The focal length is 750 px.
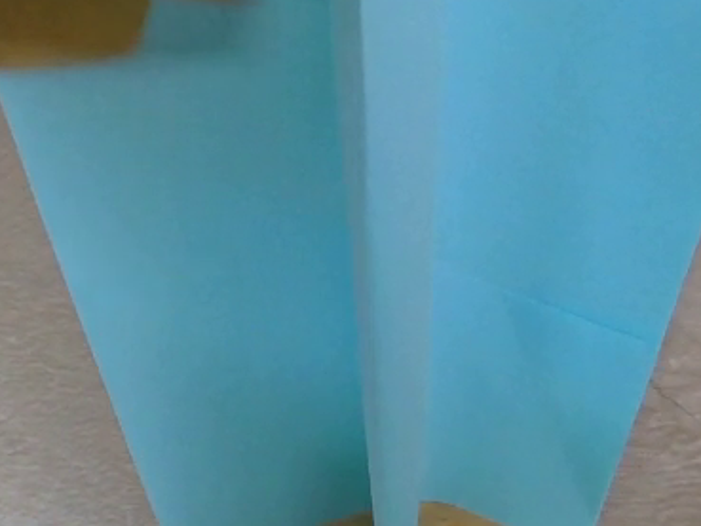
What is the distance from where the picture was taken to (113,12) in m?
0.078

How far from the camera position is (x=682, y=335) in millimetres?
99

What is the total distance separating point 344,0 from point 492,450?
62 millimetres

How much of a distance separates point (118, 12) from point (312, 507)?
61mm

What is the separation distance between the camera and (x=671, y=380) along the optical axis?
0.099m

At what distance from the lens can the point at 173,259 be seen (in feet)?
0.320

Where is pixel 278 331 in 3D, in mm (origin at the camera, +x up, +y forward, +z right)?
(-9, 96, -9)

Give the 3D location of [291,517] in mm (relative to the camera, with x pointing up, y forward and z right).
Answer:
(-32, 93, -7)

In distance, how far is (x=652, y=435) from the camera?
98 mm

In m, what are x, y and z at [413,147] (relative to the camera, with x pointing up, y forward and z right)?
(0.015, 0.099, 0.008)

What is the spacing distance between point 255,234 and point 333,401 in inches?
0.93

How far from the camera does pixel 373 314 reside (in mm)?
96

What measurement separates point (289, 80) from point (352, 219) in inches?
0.80

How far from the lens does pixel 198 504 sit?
93 millimetres

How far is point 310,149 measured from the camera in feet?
0.326

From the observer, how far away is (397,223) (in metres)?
0.098

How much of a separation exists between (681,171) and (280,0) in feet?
0.193
